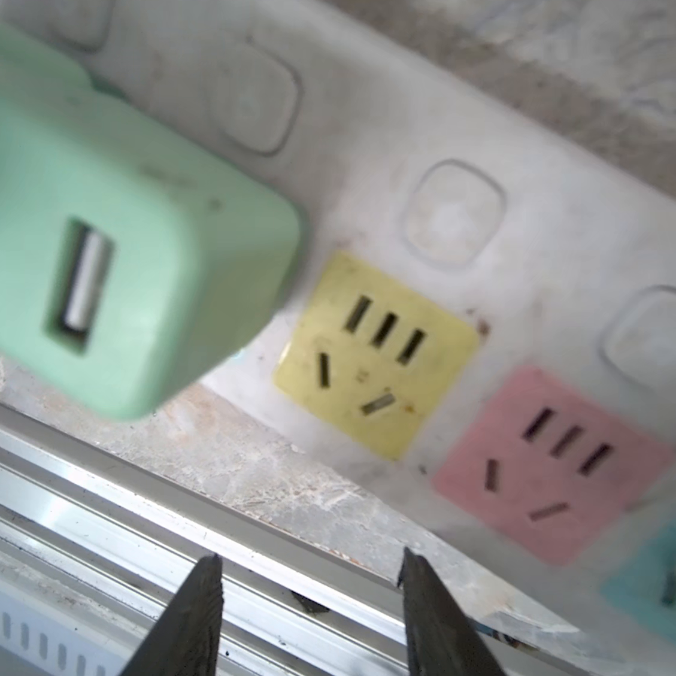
the long power strip located at (628, 365) from gripper fingertips: 3.1 inches
